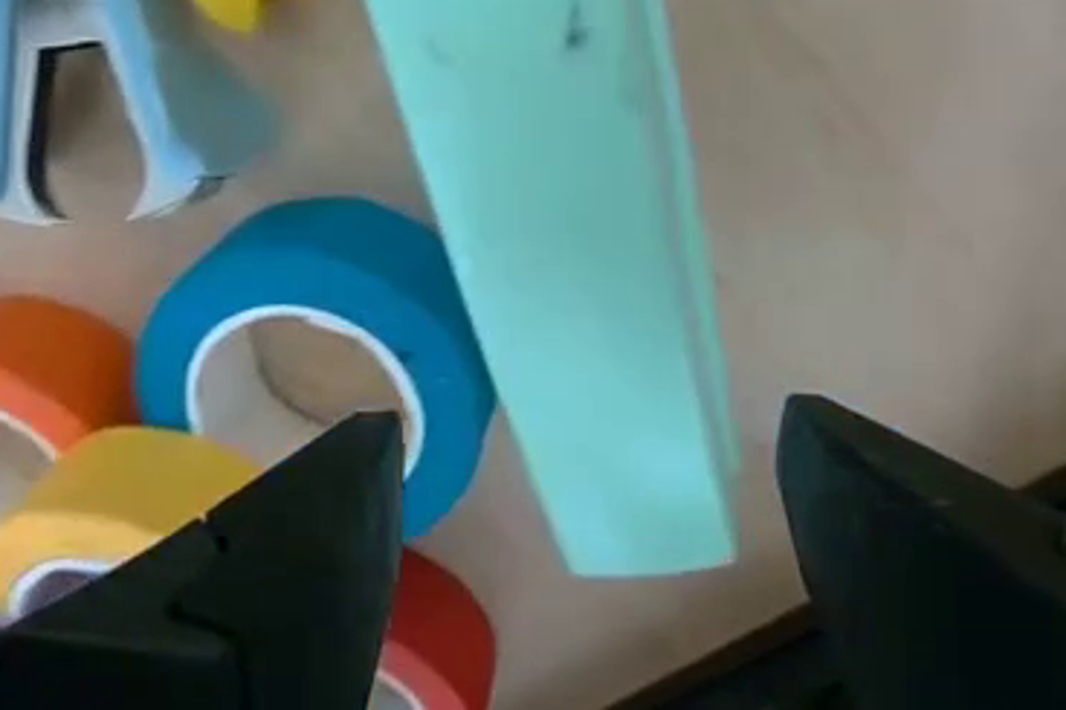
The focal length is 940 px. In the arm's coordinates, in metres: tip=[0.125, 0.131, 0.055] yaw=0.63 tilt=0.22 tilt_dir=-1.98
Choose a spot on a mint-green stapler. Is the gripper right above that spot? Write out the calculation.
Mint-green stapler: at (569, 157)
Spot straight below the gripper: (602, 365)
Error right in the picture ≈ -0.004 m
Error up in the picture ≈ 0.030 m
Picture right, in the arm's axes = (cos(yaw), sin(yaw)) = (cos(0.63), sin(0.63)) = (0.808, 0.589)
Picture up, in the arm's axes = (-sin(yaw), cos(yaw)) = (-0.589, 0.808)
Move = error right · picture right + error up · picture up = -0.004 · (0.808, 0.589) + 0.030 · (-0.589, 0.808) = (-0.021, 0.022) m
New position = tip + move = (0.125, 0.131) + (-0.021, 0.022) = (0.104, 0.153) m
Length of the move = √((-0.021)² + 0.022²) = 0.030 m
Lined up (within 0.02 m)? 0.030 ≥ 0.02, so no
